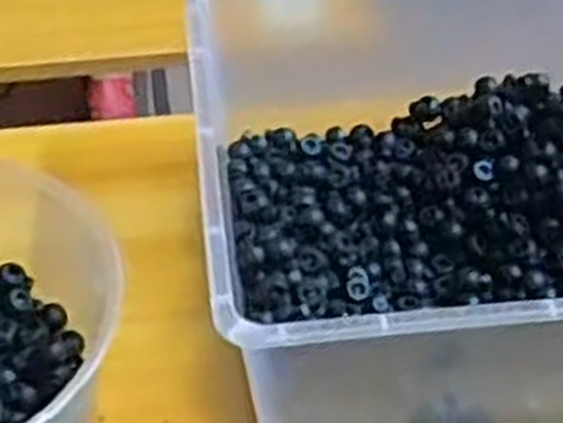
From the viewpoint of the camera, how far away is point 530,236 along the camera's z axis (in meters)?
0.660

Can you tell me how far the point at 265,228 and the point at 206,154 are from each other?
10.5cm

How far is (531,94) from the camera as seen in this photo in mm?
699

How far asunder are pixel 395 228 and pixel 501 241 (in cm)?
6.7

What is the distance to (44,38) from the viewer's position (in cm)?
98.4

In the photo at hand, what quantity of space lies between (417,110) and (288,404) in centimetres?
26.2

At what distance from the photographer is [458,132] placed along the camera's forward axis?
2.314 ft

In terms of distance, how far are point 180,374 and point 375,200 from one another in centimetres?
16.8

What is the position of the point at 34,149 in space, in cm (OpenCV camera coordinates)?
(-17.7, -4.4, 79.0)

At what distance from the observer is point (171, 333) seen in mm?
651

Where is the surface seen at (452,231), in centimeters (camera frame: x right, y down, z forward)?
(10.8, 1.2, 68.2)

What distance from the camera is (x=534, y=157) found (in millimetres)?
677

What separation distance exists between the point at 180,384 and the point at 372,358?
0.134 metres

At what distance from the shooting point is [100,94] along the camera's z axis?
57.90 inches

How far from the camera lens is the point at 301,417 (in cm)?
54.8

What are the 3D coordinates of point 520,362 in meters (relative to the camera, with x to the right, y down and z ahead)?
(0.126, 0.080, 0.568)

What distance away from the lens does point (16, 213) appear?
26.40 inches
